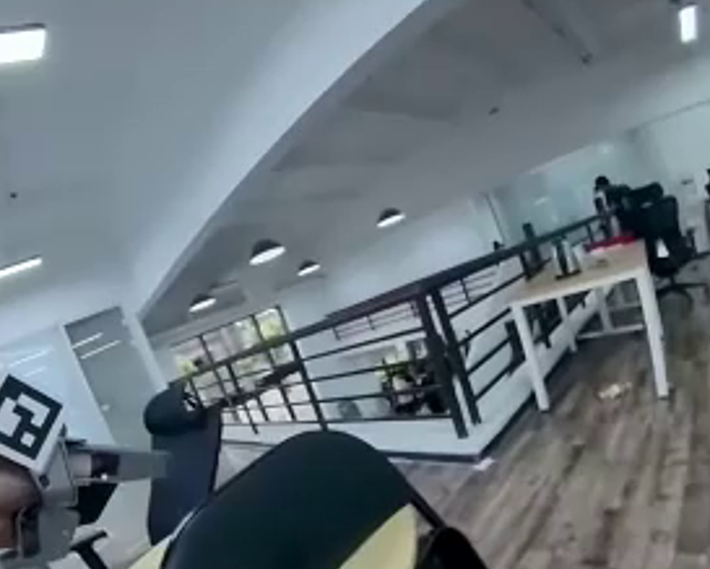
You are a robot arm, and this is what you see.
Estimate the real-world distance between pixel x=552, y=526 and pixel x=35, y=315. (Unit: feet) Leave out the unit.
18.6
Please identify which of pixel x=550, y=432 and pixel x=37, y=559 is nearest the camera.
pixel x=37, y=559
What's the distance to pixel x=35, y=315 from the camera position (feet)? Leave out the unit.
13.4
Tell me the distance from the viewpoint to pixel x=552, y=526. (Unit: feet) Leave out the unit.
4.0
